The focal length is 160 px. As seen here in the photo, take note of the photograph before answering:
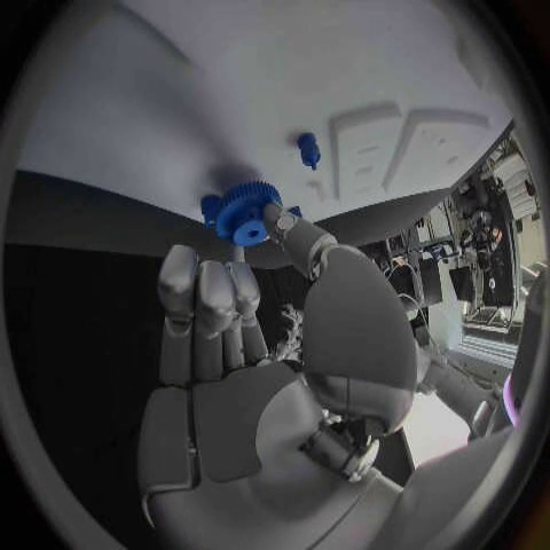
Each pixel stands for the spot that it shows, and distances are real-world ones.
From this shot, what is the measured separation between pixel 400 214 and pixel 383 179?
215 millimetres

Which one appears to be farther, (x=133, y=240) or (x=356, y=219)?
(x=356, y=219)

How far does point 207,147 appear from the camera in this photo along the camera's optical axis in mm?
85

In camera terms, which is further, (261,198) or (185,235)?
(185,235)

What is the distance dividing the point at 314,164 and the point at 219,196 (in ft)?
0.30

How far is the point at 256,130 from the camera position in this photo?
82 millimetres

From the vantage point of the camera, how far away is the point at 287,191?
0.517 ft

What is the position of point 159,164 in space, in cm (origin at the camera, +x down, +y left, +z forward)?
(-6.2, 7.8, 8.2)

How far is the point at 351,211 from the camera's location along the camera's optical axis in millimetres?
237

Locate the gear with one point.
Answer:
(244, 213)

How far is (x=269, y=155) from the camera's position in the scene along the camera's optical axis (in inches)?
4.13

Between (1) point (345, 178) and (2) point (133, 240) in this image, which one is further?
(2) point (133, 240)

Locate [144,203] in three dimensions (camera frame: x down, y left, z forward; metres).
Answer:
(-0.056, 0.124, 0.116)

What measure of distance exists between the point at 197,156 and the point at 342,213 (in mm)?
232

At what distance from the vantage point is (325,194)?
0.17m

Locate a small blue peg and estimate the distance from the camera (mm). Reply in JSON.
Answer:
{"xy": [307, 148], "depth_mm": 90}

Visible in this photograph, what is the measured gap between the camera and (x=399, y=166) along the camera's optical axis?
110 millimetres

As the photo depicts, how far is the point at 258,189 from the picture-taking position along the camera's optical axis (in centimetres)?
11.0

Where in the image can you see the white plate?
(287,69)

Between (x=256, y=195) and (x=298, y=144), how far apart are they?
0.143ft
